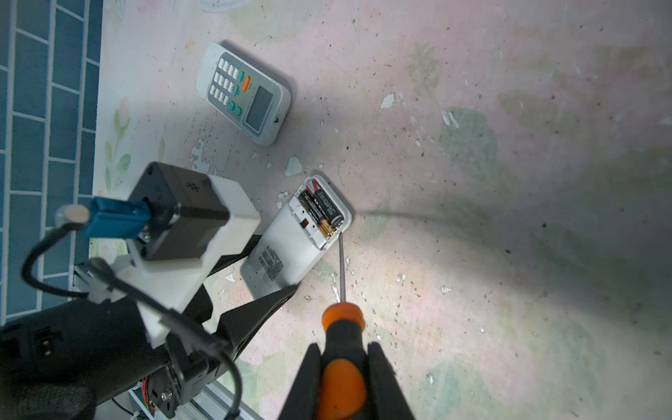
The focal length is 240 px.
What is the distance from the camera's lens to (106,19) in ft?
1.356

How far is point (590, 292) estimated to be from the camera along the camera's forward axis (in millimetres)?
132

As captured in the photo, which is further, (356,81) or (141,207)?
(356,81)

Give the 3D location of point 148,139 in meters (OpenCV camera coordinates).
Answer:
(-0.291, -0.113, 0.354)

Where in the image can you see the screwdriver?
(343, 316)

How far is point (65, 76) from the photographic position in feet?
1.458

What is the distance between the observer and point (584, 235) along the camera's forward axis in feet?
0.436

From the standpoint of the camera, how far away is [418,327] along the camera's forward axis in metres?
0.175

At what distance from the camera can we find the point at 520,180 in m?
0.146

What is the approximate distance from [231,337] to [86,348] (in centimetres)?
6.8

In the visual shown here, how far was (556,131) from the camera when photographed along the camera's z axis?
138 mm

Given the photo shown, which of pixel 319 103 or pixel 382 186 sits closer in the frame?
pixel 382 186

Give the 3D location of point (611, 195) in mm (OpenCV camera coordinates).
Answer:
(146, -13, 128)

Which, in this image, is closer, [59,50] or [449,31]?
[449,31]

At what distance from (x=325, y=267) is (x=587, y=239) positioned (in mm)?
174

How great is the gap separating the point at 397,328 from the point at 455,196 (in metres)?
0.101

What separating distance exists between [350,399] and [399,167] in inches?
5.89

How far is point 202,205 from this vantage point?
0.106 meters
